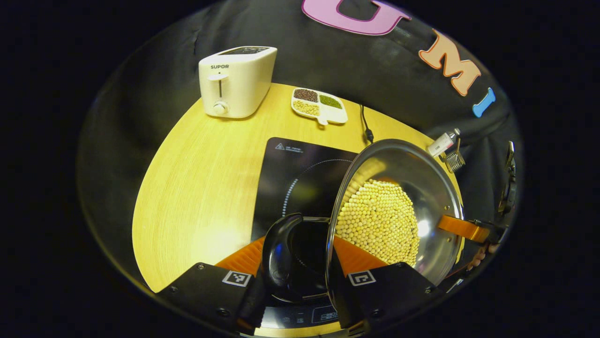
nearer of pixel 311,62 and pixel 319,86: pixel 311,62
depth at pixel 281,109: 33.7 cm
closest between pixel 391,77 and pixel 410,99: pixel 391,77
pixel 183,184 depth estimate: 18.1 cm
pixel 311,62 to pixel 183,184 straight line: 47.1 cm
pixel 419,204 camera range: 20.3 cm
